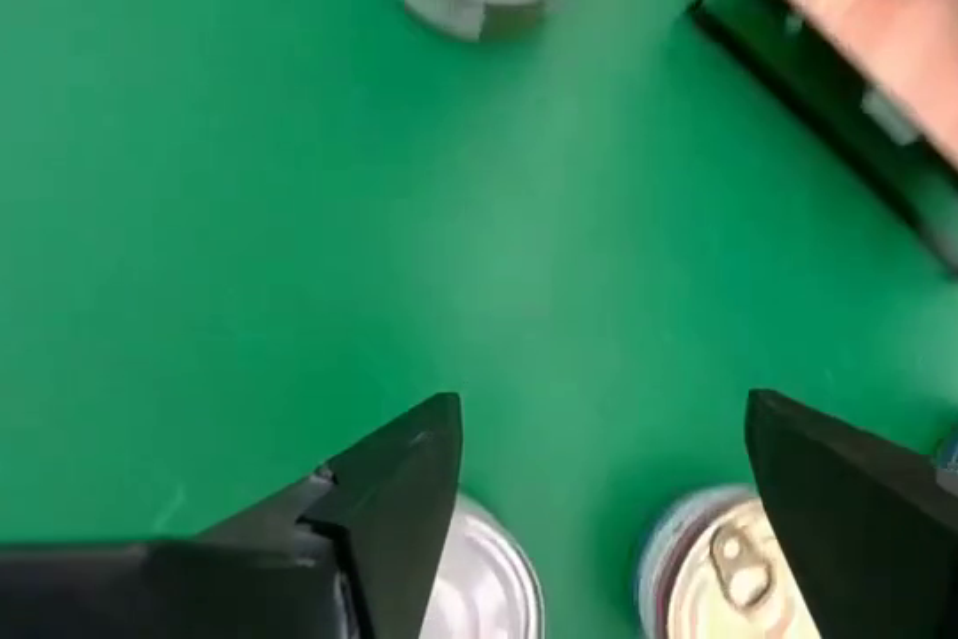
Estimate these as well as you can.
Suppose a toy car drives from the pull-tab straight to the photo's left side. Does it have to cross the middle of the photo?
yes
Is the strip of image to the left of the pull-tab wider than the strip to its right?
yes
